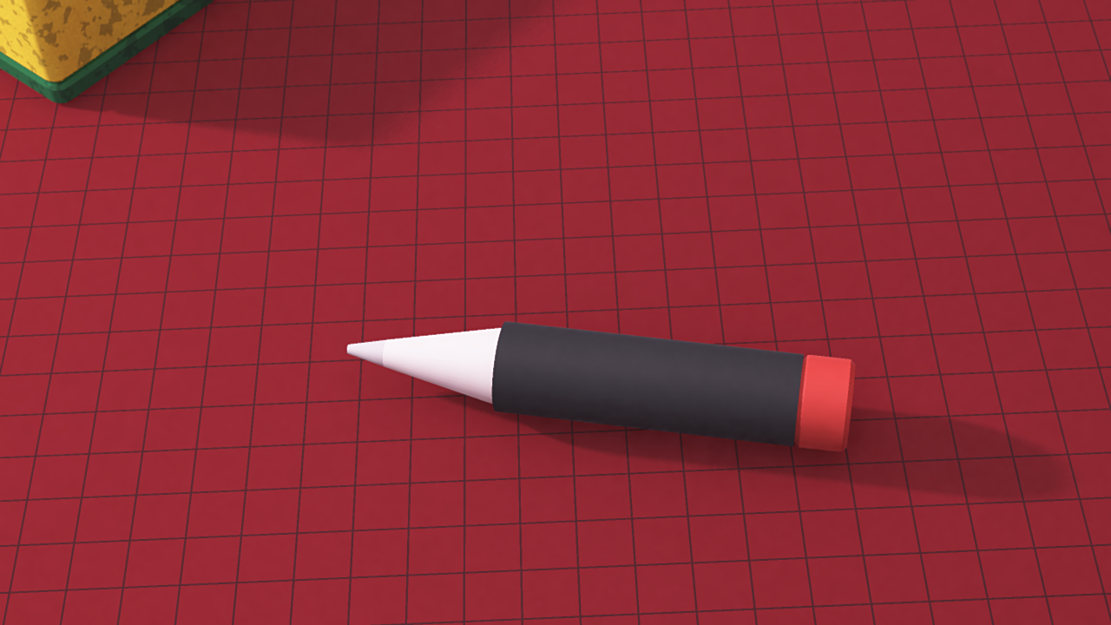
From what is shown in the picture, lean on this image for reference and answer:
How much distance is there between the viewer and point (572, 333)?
385 millimetres

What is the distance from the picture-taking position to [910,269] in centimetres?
41.7

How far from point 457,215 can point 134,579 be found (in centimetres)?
11.4

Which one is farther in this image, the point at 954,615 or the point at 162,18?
the point at 162,18

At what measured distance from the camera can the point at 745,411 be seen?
1.230 feet

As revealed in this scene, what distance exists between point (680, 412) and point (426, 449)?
0.053 m

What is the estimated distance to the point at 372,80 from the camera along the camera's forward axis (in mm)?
465

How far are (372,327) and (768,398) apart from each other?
91 millimetres

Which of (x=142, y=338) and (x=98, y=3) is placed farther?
(x=98, y=3)

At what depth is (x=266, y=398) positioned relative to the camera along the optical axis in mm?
399

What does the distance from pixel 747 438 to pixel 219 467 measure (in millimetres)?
108

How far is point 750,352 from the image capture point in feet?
1.246

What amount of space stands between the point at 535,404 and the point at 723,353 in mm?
39

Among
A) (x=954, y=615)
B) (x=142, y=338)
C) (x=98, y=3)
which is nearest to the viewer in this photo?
(x=954, y=615)

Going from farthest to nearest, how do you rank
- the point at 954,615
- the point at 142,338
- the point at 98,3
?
the point at 98,3, the point at 142,338, the point at 954,615

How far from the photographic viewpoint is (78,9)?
1.475 ft

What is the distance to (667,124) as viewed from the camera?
0.451m

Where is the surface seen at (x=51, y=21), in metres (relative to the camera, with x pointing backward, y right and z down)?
(-0.445, -0.118, -0.068)

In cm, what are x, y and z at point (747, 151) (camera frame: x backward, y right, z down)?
(-44.4, 4.5, -3.8)

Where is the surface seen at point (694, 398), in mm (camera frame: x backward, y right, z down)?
(-376, 28, 17)

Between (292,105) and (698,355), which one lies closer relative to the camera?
(698,355)

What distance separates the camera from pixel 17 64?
46.4 centimetres

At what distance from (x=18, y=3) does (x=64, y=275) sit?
6.7 cm
